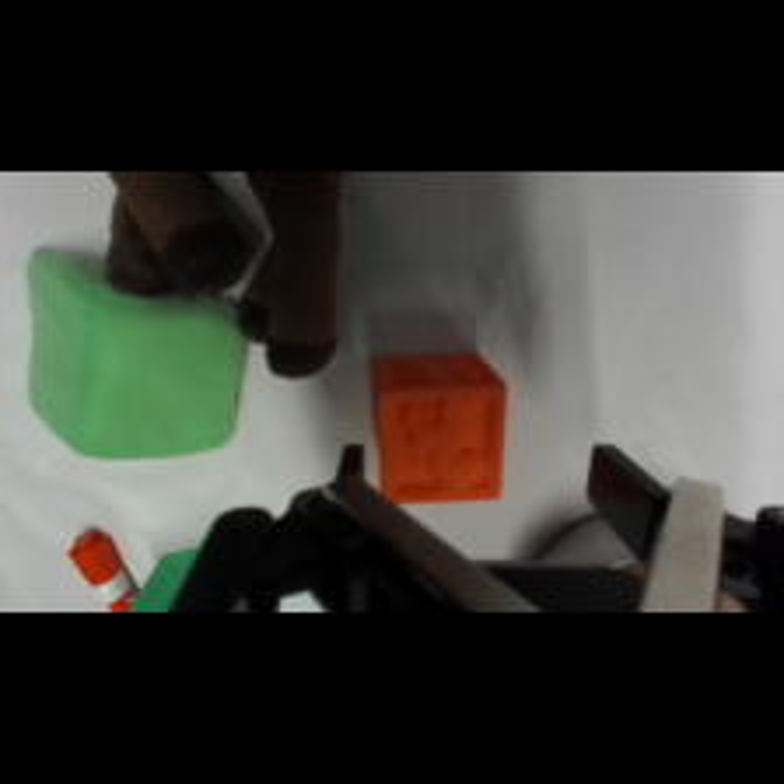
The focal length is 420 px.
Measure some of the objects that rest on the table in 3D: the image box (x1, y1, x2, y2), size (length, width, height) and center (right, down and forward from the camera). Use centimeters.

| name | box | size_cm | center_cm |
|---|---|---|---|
| green block | [28, 252, 245, 458] | [9.3, 7.5, 4.7] | [-11.8, -1.3, 19.0] |
| orange cube block | [374, 354, 508, 504] | [5.8, 5.5, 5.1] | [2.0, 1.4, 20.2] |

